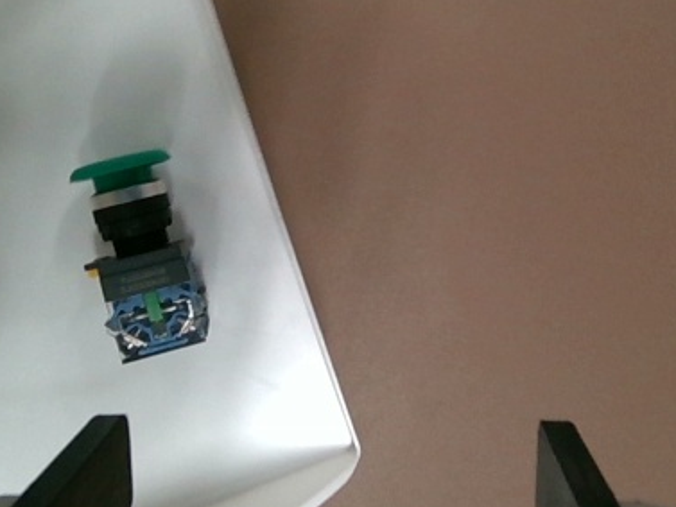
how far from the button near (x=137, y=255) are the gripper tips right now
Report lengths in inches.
That's about 5.8 in.
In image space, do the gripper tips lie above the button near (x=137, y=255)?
No.
